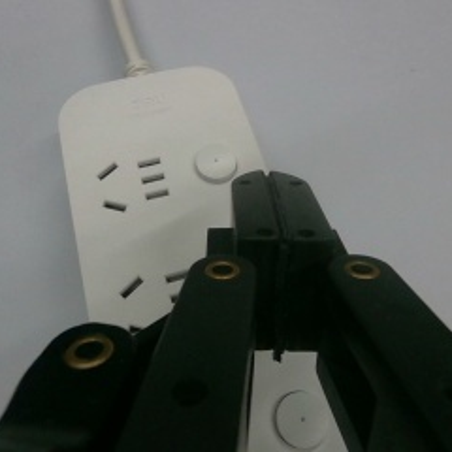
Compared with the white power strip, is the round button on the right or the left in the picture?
right
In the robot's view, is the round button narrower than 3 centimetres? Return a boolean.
true
